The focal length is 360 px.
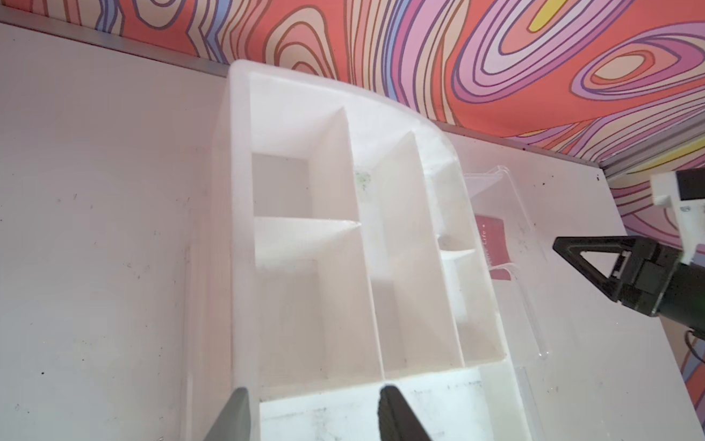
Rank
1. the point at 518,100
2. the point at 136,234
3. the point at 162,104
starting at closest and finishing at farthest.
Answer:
the point at 136,234, the point at 162,104, the point at 518,100

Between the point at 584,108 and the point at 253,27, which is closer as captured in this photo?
the point at 253,27

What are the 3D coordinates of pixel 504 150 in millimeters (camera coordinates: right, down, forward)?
(275, -122, 694)

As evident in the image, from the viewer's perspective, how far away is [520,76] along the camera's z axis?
1.959ft

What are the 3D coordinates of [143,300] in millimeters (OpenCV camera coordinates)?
(-204, 73, 334)

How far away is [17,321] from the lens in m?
0.283

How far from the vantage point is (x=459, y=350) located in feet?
0.640

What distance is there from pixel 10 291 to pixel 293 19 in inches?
16.04

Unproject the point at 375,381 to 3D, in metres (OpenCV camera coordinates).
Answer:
(0.009, 0.067, 0.166)

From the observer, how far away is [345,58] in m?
0.517

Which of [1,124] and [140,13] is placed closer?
[1,124]

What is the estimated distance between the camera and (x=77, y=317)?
0.999 ft

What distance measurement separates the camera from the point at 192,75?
1.448 ft

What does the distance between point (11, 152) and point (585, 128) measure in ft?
2.936

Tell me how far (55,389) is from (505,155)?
70.9 centimetres

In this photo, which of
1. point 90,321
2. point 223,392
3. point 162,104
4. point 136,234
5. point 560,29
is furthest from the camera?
point 560,29

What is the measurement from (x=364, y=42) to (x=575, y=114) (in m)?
0.442

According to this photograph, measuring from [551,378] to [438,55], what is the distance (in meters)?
0.461

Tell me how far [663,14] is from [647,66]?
103 mm

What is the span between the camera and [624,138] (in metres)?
0.788

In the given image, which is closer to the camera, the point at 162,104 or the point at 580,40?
the point at 162,104

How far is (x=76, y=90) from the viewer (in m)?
0.366

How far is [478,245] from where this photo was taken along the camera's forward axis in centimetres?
24.8
